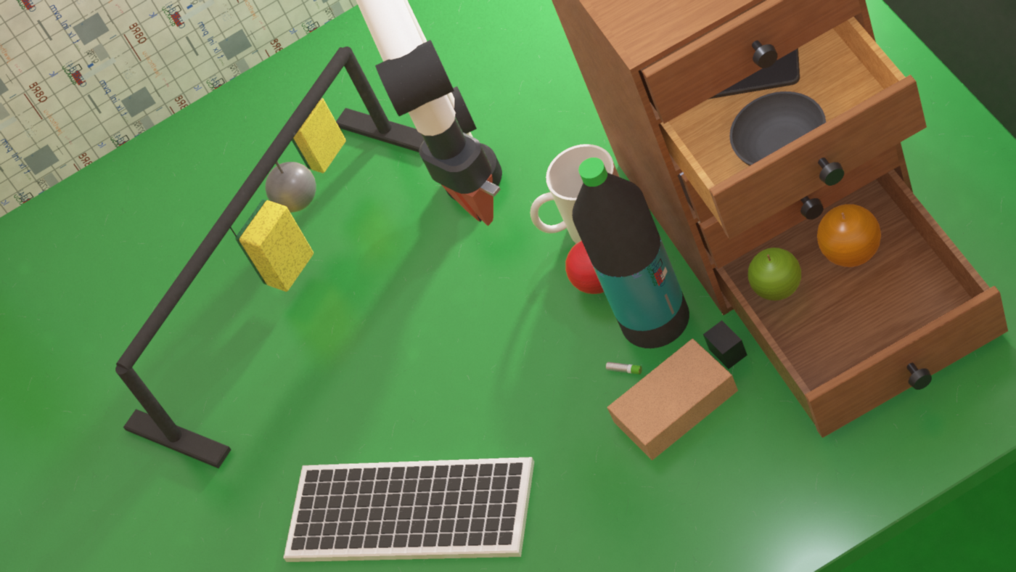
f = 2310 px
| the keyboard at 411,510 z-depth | 2.80 meters. |
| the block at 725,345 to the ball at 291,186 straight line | 0.62 meters. |
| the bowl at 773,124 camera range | 2.62 meters. |
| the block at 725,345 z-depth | 2.78 meters. |
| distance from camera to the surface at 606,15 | 2.54 meters. |
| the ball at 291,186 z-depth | 3.01 meters. |
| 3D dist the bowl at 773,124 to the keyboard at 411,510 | 0.64 meters. |
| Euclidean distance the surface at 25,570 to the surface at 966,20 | 1.44 meters. |
